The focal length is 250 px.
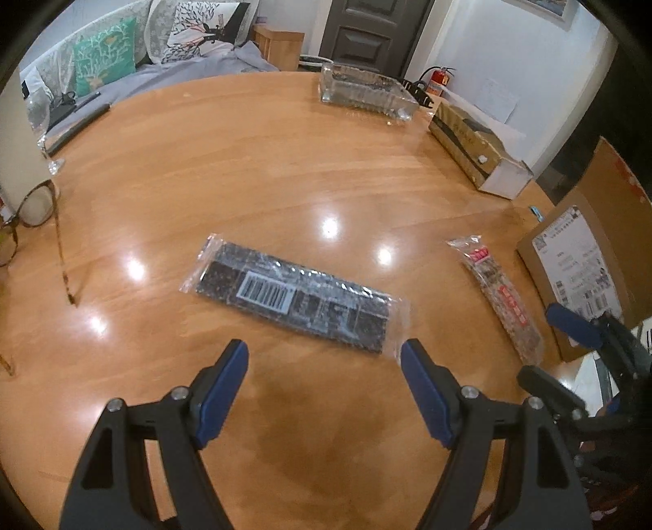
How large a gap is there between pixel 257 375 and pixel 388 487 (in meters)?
0.103

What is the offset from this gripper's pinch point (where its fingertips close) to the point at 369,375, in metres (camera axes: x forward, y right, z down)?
(0.007, 0.026, 0.023)

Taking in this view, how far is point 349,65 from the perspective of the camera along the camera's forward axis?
1.467 m

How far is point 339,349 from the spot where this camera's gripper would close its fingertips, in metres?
0.016

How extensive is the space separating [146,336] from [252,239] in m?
0.097

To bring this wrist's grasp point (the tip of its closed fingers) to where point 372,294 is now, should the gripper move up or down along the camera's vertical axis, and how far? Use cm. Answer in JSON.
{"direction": "up", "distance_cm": 2.3}

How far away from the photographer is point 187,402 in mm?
69

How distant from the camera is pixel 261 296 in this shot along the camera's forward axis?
0.467 feet

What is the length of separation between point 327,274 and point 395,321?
0.053 m

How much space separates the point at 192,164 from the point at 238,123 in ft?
0.304

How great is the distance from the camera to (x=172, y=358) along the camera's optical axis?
0.118 metres

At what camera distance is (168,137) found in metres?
0.215

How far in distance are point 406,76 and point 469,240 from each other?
7.538 feet

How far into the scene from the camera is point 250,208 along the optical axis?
0.182 m

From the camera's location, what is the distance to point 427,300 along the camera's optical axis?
172 millimetres

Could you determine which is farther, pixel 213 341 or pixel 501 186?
pixel 501 186

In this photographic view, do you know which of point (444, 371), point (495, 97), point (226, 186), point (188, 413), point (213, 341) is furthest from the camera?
point (495, 97)

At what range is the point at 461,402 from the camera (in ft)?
0.226

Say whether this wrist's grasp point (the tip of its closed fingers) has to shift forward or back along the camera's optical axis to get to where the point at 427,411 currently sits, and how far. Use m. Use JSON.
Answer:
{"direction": "back", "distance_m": 0.051}

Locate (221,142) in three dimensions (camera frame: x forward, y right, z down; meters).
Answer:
(0.220, -0.109, -0.141)

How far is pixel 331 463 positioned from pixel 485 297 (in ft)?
0.586

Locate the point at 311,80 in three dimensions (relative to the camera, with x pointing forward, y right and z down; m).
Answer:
(0.372, -0.028, -0.375)

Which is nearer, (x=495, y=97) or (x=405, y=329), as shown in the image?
(x=405, y=329)

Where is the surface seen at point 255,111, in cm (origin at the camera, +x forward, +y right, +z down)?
(26.5, -9.1, -21.4)

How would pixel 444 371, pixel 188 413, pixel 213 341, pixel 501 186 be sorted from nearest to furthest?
pixel 188 413, pixel 444 371, pixel 213 341, pixel 501 186

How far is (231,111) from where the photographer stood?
259 millimetres

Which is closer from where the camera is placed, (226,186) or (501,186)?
(226,186)
